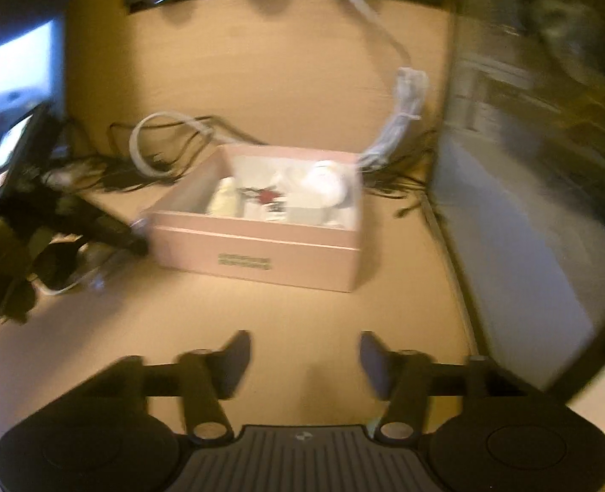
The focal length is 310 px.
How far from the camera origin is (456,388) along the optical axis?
0.076m

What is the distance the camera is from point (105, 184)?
0.449 m

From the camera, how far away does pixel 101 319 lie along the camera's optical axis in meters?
0.238

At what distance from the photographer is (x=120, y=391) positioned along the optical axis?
65mm

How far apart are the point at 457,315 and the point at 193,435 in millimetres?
259

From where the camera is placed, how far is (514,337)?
0.580 ft

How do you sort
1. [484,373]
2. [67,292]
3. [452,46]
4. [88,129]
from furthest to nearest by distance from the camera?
[88,129] → [452,46] → [67,292] → [484,373]

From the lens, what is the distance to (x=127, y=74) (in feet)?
1.410

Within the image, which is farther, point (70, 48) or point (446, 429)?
point (70, 48)

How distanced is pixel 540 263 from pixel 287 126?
40.3 centimetres

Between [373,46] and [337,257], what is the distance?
0.329 metres

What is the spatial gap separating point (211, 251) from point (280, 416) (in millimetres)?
160

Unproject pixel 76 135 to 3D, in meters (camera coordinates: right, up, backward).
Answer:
(-0.456, 0.234, -0.493)

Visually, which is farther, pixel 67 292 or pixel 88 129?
pixel 88 129

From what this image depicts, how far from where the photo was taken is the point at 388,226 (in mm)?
375

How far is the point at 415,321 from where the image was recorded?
248 mm

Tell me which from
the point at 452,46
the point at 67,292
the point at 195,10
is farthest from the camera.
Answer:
the point at 195,10

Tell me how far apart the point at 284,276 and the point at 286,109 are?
291mm

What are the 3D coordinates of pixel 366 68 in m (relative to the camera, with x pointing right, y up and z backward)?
(0.093, 0.260, -0.403)

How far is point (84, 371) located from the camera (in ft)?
0.626

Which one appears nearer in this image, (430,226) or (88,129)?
(430,226)

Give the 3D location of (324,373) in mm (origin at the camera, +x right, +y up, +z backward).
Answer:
(15, -89, -207)

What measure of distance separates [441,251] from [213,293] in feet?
0.817
